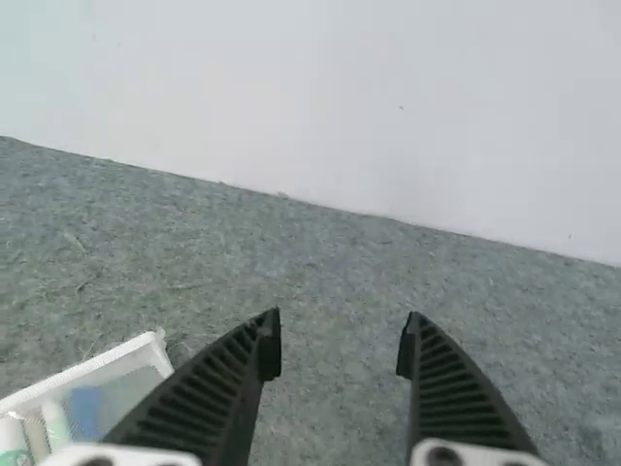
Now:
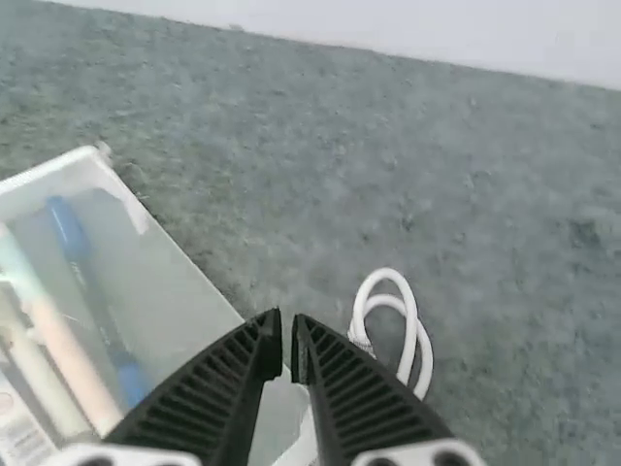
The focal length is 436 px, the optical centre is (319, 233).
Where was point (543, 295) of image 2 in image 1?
out of view
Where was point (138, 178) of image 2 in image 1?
[185, 354]
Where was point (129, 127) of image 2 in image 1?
[184, 299]
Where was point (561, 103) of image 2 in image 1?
[575, 283]
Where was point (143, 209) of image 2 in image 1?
hidden
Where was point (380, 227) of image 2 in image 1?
[396, 419]
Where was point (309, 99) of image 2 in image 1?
[340, 272]
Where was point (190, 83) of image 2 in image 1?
[239, 254]
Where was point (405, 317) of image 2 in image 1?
out of view
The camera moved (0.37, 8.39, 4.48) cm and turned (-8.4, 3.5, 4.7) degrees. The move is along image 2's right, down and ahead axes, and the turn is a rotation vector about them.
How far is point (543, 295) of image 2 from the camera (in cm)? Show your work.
Same point in image 1: out of view, so can't triangulate
Estimated depth ≈ 27.1 cm
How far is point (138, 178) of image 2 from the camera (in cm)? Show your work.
Same point in image 1: (185, 354)
Lens distortion: small
With the camera's turn undone = (185, 354) rotated by (8.4, -3.5, -4.7) degrees = (168, 301)
Disparity in y = 301 - 178 = 123 px
Pixels from centre = 301 - 233 = 68 px
Depth = (focal length · move down - pixels from centre · move ahead) / disparity = (436 · 8.39 - 68 · 4.48) / 123 = (3658.04 - 304.64) / 123 = 3353.4 / 123 = 27.3 cm
